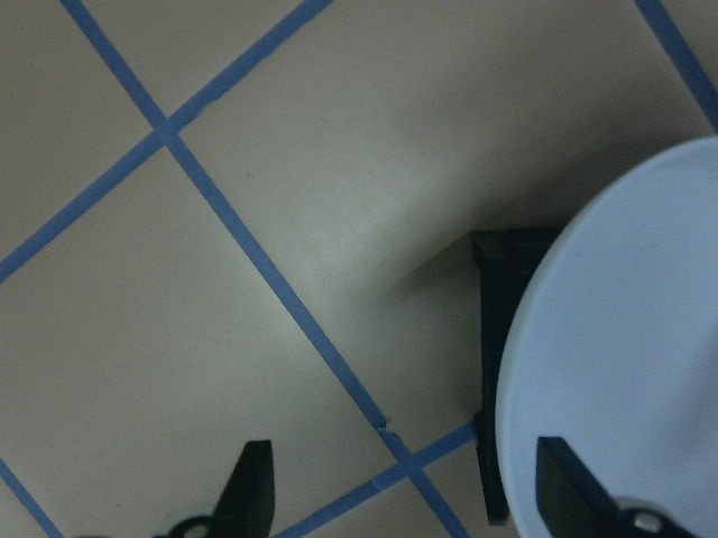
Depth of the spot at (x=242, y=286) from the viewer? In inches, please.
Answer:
11.8in
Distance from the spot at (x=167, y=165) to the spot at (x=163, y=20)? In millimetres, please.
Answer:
76mm
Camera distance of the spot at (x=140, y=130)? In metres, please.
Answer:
0.290m
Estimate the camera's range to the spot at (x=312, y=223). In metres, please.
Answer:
0.289m
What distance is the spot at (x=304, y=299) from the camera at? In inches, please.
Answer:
11.7in
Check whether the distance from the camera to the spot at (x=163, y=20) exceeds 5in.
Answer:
yes
